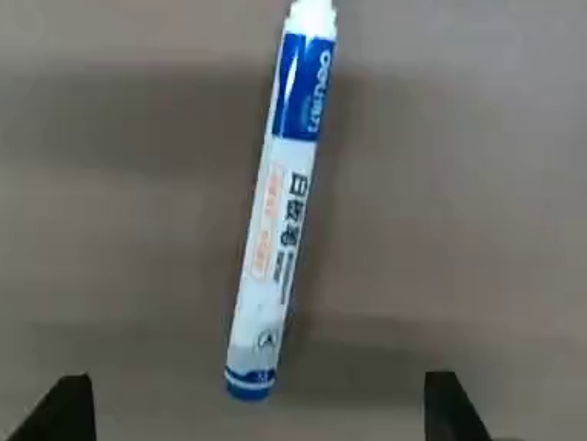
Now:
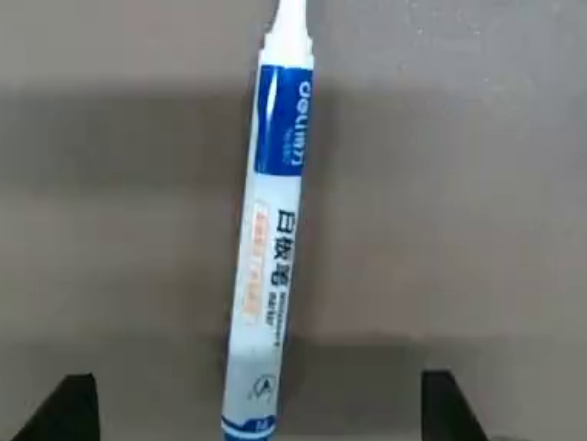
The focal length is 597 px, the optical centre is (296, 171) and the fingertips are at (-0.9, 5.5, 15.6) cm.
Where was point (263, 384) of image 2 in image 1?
[266, 338]
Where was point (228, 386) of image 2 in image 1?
[233, 337]
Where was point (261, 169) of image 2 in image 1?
[279, 133]
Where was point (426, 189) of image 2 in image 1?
[437, 172]
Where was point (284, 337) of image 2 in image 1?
[290, 297]
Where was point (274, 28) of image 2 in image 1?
out of view
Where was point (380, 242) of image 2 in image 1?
[388, 217]
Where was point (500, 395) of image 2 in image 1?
[494, 387]
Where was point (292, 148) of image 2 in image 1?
[310, 114]
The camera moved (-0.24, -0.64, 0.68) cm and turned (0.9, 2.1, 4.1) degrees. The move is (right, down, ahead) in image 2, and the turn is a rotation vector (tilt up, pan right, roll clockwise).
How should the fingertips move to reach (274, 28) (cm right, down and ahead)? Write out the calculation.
In image 1: out of view, so can't triangulate
Estimated depth ~ 15.5 cm
Right of the camera = (x - centre x) * depth / focal length = (274 - 296) * 15.5 / 597 = -0.6 cm
Down from the camera = (y - centre y) * depth / focal length = (28 - 171) * 15.5 / 597 = -3.7 cm
Offset = (right, down, depth) - fingertips = (-0.6, -3.7, 15.5) - (-0.9, 5.5, 15.6) = (0.3, -9.2, -0.1) cm
Between the fingers? no
